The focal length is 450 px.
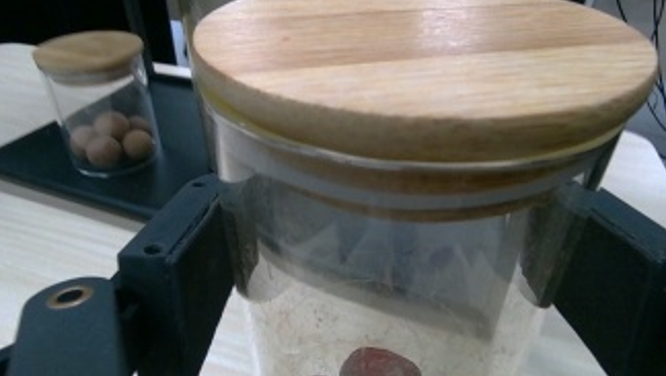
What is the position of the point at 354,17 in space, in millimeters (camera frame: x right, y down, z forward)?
(3, -27, 69)

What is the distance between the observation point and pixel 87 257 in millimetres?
273

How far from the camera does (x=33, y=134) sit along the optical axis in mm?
375

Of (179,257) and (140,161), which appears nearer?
(179,257)

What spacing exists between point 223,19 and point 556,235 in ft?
0.188

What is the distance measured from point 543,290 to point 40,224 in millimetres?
322

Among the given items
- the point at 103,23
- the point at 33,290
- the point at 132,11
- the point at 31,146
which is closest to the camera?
the point at 33,290

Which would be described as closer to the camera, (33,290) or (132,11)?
(33,290)

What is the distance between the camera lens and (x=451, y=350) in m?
0.065

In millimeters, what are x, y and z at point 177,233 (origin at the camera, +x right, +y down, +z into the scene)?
(-25, 7, 74)

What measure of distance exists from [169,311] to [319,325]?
0.077ft

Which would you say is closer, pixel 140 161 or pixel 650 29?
pixel 140 161

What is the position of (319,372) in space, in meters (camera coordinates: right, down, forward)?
(-0.002, 0.029, 0.072)

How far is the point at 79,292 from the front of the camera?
2.57 inches

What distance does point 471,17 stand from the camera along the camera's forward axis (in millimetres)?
70

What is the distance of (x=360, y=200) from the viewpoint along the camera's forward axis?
0.162ft

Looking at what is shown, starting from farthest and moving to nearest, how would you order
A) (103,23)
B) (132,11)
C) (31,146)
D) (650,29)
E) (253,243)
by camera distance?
1. (103,23)
2. (650,29)
3. (132,11)
4. (31,146)
5. (253,243)

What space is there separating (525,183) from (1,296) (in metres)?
0.290

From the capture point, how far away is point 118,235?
28.9 cm

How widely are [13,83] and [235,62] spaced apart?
1.859 feet

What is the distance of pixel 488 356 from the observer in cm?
6.9

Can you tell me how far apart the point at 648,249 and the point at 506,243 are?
3.1cm

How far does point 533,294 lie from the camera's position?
0.065 meters
